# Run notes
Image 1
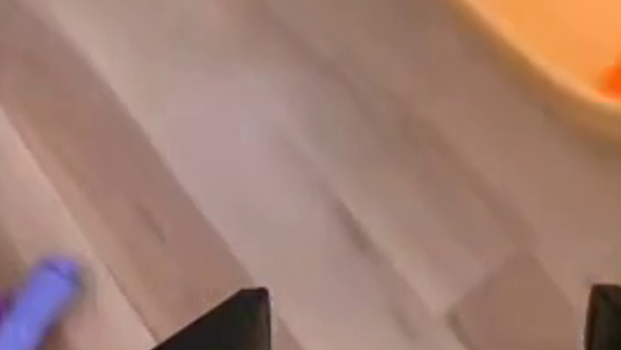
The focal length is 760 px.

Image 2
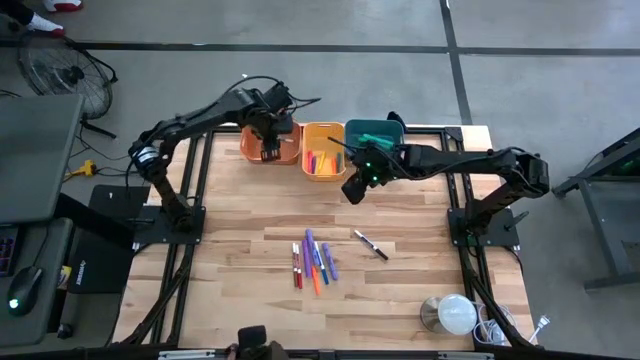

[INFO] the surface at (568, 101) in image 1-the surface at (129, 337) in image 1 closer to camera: The surface at (568, 101) in image 1.
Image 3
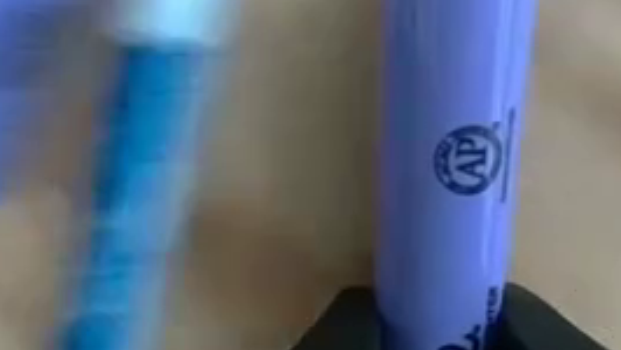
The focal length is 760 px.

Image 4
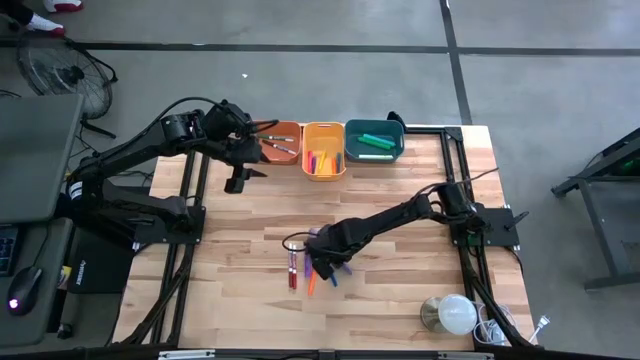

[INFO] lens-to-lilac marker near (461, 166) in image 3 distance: 8.3cm.
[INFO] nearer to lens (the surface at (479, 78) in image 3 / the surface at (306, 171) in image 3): The surface at (479, 78) in image 3.
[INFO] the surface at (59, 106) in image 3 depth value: 10.5cm.
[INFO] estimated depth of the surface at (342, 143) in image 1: 28.5cm.
